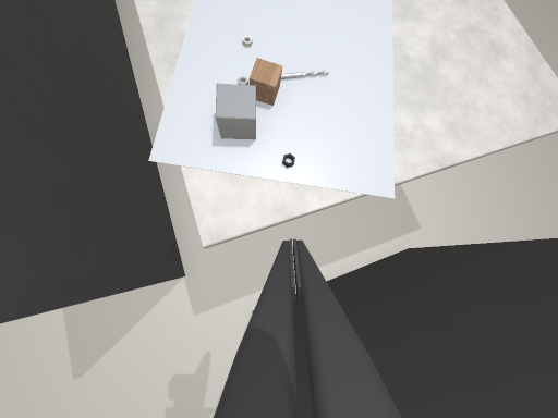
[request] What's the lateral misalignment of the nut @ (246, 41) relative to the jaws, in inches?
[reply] Looks like 2.9 inches left.
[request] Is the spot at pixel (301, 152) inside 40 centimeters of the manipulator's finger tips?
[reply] yes
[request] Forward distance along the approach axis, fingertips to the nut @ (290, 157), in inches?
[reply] Roughly 10.5 inches ahead of the tips.
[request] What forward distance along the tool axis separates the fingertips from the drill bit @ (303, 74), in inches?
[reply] It's 14.7 inches.
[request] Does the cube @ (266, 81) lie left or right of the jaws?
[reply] Pretty sure it's left.
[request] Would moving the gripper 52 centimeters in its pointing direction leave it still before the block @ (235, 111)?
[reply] no
